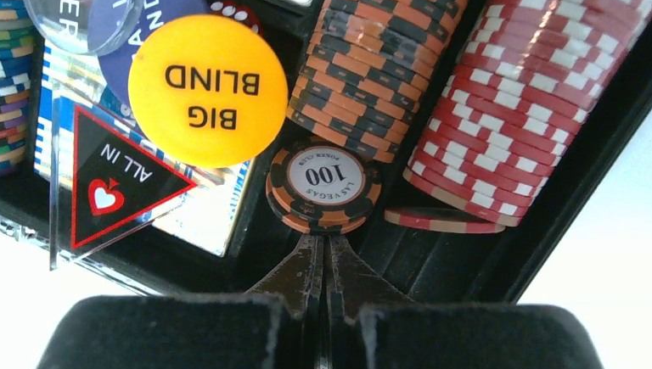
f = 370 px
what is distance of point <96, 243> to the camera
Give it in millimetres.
approx. 140 mm

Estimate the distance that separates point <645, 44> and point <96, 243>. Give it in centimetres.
approx. 19.0 cm

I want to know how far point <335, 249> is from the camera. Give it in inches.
approx. 4.2 in

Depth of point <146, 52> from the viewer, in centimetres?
approx. 10.7 cm

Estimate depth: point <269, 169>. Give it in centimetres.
approx. 13.6 cm

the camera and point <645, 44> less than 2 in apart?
nope

